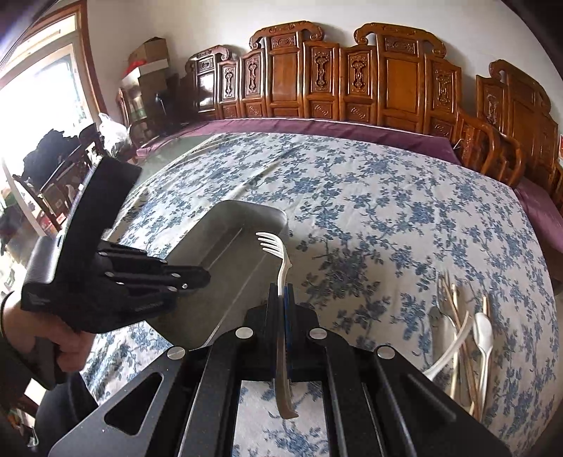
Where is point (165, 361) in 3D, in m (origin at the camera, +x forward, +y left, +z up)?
(0.060, 0.041, -0.044)

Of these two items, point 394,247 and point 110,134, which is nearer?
point 394,247

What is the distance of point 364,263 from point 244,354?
0.772 ft

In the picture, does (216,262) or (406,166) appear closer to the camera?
(216,262)

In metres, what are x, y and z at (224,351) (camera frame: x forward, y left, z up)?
(0.069, 0.020, -0.041)

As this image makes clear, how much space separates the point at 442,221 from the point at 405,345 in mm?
237

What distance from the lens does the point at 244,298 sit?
207mm

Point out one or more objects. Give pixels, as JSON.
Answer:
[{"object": "white fork", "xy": [282, 254]}]

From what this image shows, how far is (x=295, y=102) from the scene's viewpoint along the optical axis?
114.8cm

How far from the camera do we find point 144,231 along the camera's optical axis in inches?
15.15

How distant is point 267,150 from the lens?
566 mm

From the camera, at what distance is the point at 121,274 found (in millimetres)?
126

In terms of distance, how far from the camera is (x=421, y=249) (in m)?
0.271

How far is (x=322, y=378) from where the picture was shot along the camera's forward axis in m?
0.067

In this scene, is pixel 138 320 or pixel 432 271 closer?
pixel 138 320

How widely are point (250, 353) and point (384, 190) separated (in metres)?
0.395

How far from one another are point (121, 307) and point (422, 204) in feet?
1.449

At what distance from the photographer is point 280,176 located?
0.452 meters
